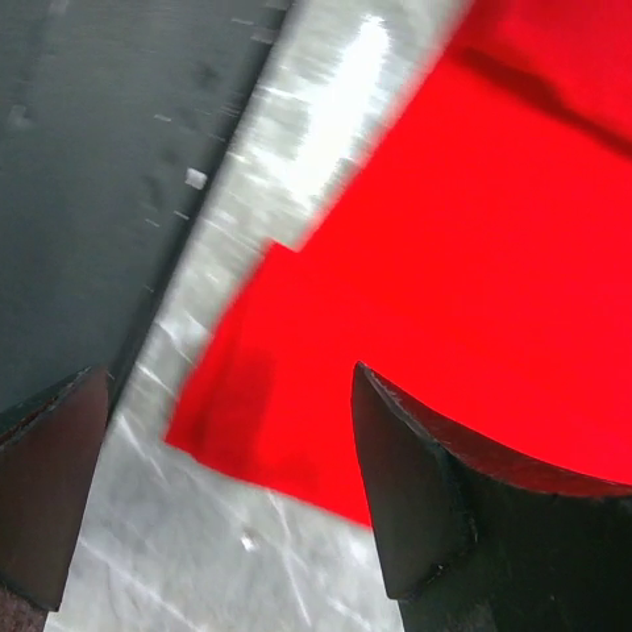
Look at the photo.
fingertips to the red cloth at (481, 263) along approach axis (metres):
0.064
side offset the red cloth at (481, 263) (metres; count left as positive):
-0.097
